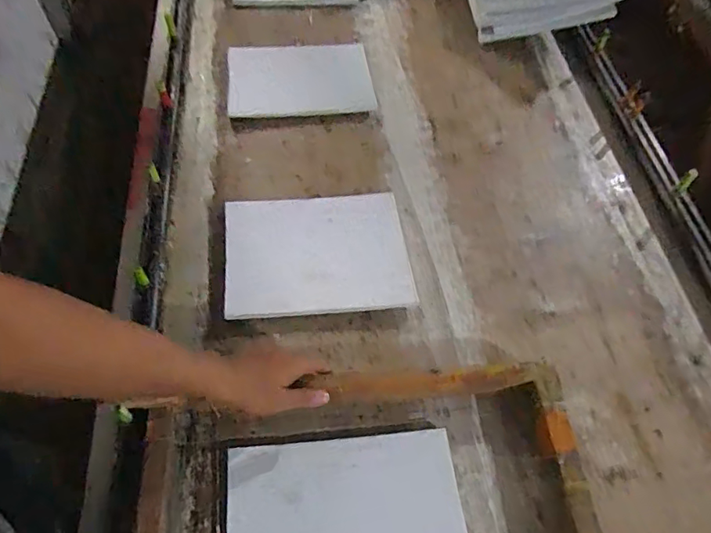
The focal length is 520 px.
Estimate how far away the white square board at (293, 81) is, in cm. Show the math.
Endpoints: (227, 84), (371, 79)
Actual size ≈ 27.5 cm
Apparent size = √((371 - 227)² + (84 - 79)²) = 144 px
Depth = focal length · actual size / apparent size = 520 · 27.5 / 144 = 99.3 cm
